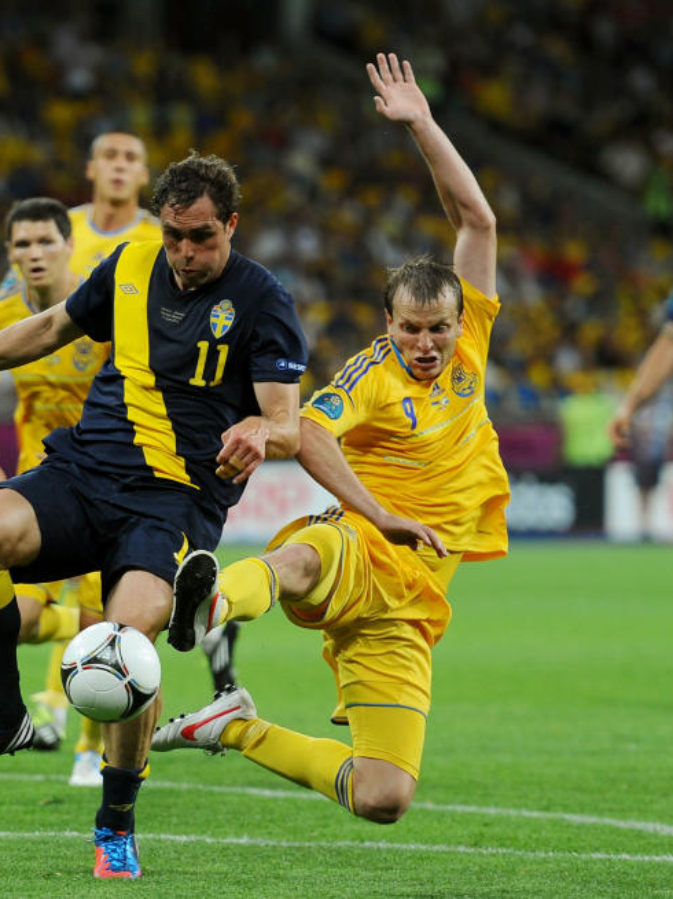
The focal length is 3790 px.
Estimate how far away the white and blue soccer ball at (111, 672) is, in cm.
1078.1
